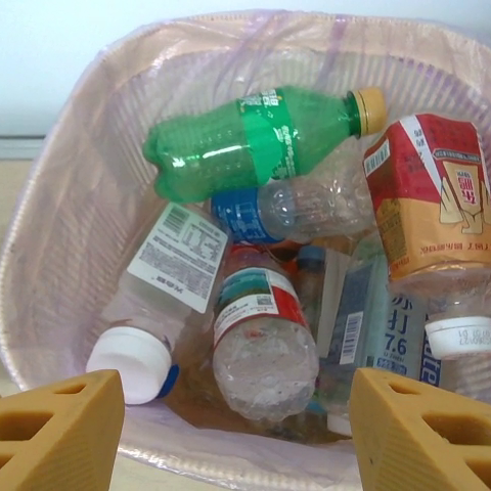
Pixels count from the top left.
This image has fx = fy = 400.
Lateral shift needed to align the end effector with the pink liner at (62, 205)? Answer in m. left by 0.093 m
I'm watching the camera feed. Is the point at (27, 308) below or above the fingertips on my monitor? above
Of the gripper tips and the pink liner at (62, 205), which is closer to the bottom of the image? the gripper tips
